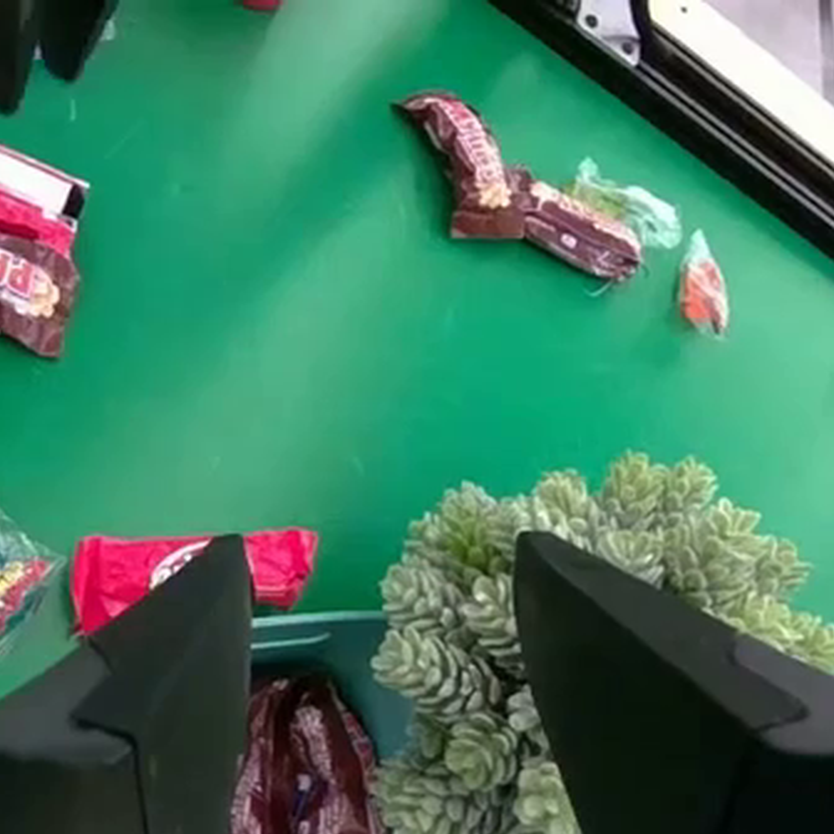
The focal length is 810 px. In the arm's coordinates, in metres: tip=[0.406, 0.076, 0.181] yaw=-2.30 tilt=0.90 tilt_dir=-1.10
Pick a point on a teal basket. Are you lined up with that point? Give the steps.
Teal basket: pixel (316, 631)
Spot straight below the gripper: (99, 726)
Error right in the image ≈ 0.052 m
Error up in the image ≈ 0.025 m
Image right, in the arm's axes = (cos(yaw), sin(yaw)) = (cos(-2.30), sin(-2.30)) = (-0.666, -0.746)
Image up, in the arm's axes = (-sin(yaw), cos(yaw)) = (0.746, -0.666)
Move = error right * image right + error up * image up = 0.052 * (-0.666, -0.746) + 0.025 * (0.746, -0.666) = (-0.016, -0.055) m
Goal = tip + move = (0.406, 0.076) + (-0.016, -0.055) = (0.390, 0.021) m
Distance to move = sqrt((-0.016)^2 + (-0.055)^2) = 0.057 m
Lined up (within 0.02 m)? 0.057 >= 0.02, so no
